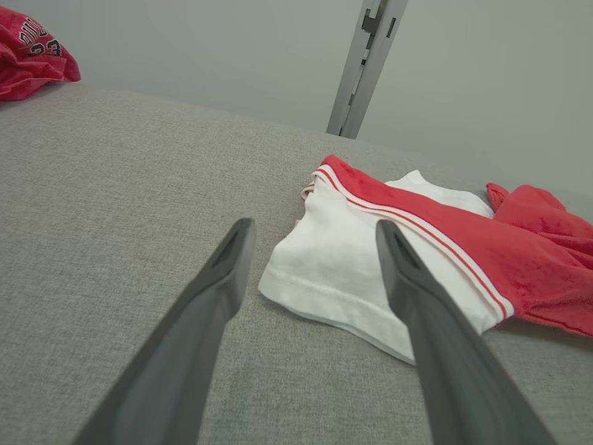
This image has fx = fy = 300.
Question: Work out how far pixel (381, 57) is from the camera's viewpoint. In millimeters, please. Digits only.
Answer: 595

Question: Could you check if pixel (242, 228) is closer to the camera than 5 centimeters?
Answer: No.

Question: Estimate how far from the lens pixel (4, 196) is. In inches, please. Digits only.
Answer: 7.8

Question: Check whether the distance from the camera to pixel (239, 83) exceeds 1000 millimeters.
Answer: No.

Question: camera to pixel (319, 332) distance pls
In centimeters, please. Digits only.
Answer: 17.5

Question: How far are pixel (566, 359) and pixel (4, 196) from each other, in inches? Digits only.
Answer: 15.6

